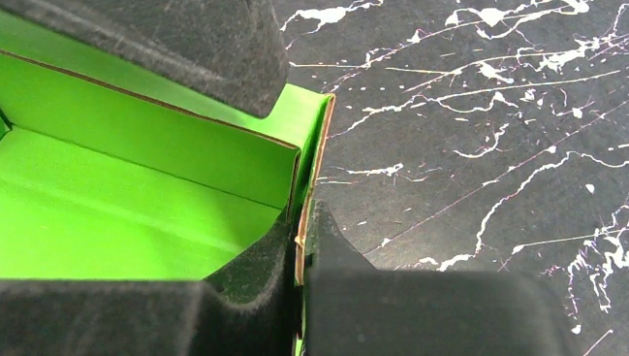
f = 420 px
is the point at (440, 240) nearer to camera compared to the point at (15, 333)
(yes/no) No.
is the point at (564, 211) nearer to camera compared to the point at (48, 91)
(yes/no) No.
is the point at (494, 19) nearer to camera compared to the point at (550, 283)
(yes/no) No.
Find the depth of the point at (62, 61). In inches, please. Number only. 4.0
